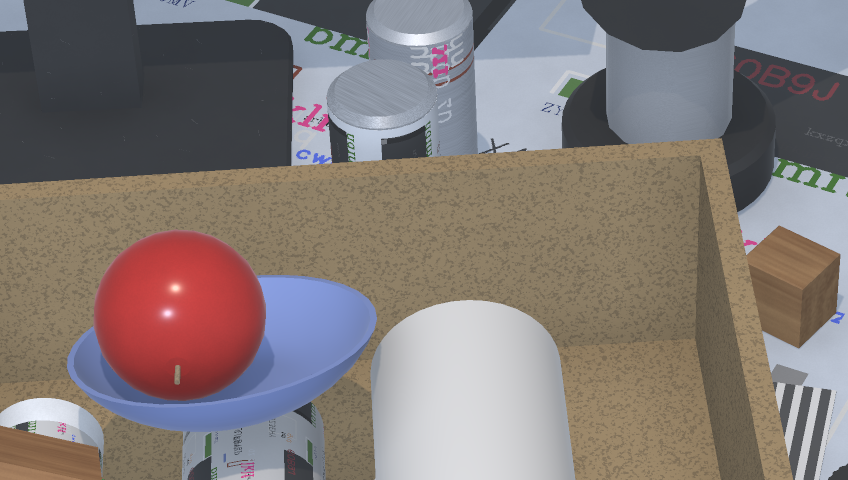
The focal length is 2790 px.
depth of the block near (793, 285)
Give it in feet. Roughly is fine.
The block near (793, 285) sits 4 ft from the camera.
is the camera less than 2 ft away from point (641, 224)
Yes or no?
no
In this photo, does point (320, 392) lie less than 2.1 ft from the point the shot was taken from? Yes or no?
no
